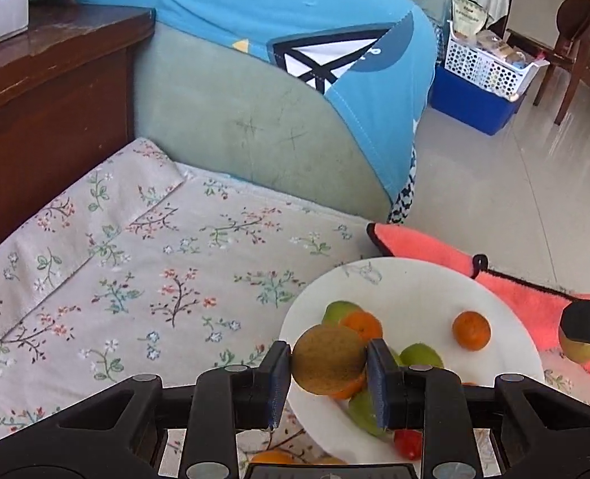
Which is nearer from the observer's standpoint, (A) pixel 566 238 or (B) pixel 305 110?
(B) pixel 305 110

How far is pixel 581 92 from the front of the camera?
3.228 meters

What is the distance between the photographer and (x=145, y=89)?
0.442 meters

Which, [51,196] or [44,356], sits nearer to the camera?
[44,356]

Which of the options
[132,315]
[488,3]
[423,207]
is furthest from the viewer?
[488,3]

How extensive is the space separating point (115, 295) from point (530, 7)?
4.635 m

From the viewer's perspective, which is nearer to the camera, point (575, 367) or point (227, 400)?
point (227, 400)

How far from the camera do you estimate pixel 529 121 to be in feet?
6.452

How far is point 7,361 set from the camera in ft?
0.815

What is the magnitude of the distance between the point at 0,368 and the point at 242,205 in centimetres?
28.1

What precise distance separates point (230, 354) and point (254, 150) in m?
0.239

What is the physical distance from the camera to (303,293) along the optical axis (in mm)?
327

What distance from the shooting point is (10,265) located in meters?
0.275

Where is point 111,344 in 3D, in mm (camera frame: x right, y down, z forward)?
(-133, 74, 277)

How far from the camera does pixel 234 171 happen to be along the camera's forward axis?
1.548 feet

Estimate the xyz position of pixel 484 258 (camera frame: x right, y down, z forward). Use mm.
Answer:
(179, 18, 373)

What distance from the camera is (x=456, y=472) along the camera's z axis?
58 millimetres

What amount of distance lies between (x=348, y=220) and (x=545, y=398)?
0.365 meters

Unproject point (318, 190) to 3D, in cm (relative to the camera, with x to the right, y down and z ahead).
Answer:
(2.6, -5.3, 45.4)

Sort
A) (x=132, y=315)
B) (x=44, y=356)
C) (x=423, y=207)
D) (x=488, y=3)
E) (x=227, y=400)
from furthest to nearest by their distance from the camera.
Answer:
(x=488, y=3) > (x=423, y=207) > (x=132, y=315) > (x=44, y=356) > (x=227, y=400)

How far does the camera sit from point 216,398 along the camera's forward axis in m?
0.088

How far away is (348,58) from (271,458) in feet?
1.088

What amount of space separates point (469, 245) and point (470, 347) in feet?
2.530
